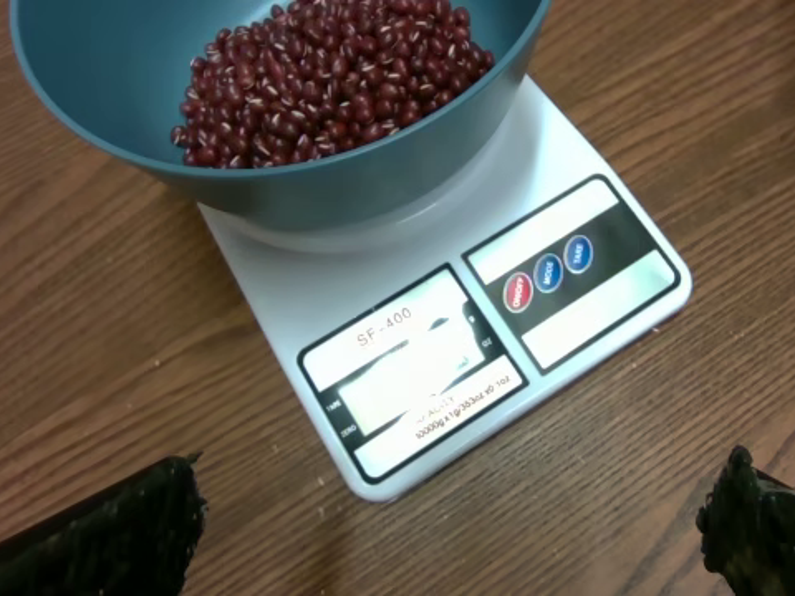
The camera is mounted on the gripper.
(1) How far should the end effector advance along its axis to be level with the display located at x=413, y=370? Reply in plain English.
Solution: 96 millimetres.
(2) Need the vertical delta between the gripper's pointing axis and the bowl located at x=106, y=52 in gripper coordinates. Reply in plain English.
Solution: Around 68 millimetres up, I think.
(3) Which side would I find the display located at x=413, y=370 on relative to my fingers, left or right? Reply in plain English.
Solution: Looks like left.
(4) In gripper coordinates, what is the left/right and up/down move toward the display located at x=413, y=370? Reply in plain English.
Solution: Go 18 millimetres left and 38 millimetres down.
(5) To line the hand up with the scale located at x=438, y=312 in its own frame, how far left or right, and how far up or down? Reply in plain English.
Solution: The gripper should go 9 millimetres left and 22 millimetres down.
